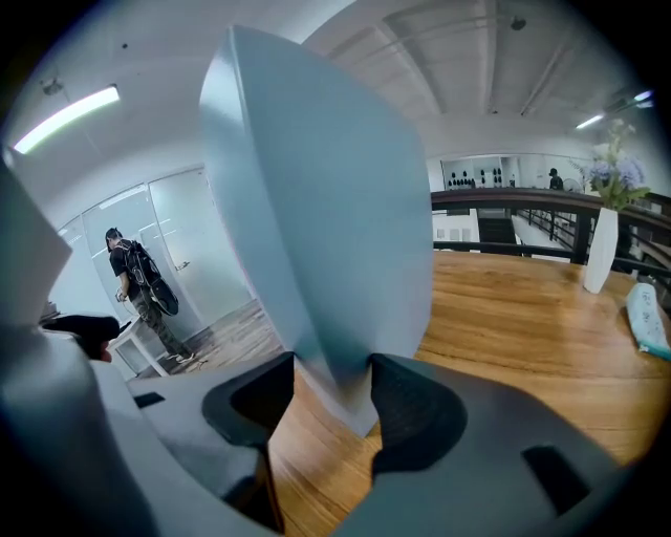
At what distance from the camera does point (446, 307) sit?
298 millimetres

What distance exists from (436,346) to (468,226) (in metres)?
5.927

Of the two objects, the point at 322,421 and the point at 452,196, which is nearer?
the point at 322,421

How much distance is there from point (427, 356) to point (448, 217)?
6.623m

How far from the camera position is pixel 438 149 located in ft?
13.256

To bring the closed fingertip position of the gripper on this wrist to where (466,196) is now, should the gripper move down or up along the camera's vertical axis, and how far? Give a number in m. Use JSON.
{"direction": "up", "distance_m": 0.363}

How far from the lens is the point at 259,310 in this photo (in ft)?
6.995

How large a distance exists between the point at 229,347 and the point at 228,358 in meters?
0.186

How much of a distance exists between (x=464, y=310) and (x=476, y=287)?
10.5 centimetres

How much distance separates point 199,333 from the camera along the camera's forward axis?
6.267 ft

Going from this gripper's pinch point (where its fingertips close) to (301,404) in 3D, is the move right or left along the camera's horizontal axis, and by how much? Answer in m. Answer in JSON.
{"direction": "left", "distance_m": 0.043}

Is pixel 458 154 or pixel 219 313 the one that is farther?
pixel 458 154

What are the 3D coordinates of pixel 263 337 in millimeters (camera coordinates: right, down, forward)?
(-782, 670, 1581)

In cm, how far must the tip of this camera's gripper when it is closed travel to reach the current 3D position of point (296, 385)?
18.3

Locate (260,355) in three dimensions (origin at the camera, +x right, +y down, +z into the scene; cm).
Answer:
(-71.3, 75.5, 133.8)

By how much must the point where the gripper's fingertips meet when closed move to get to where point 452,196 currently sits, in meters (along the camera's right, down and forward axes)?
(0.479, -0.373, 0.410)

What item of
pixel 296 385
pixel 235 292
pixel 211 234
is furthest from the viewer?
pixel 235 292

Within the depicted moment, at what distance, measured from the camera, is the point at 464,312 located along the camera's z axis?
268 mm

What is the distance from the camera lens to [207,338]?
1.756 m

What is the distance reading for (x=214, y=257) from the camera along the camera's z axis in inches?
80.45

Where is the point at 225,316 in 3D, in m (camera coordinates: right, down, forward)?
(-1.774, 0.656, 2.233)

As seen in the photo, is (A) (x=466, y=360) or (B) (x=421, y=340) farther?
(B) (x=421, y=340)

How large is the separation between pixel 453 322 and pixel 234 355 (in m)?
1.867

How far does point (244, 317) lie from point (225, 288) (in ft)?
1.950

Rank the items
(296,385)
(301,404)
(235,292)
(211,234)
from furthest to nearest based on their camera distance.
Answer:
(235,292) > (211,234) > (296,385) > (301,404)

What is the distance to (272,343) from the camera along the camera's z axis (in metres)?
1.461

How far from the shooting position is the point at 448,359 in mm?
198
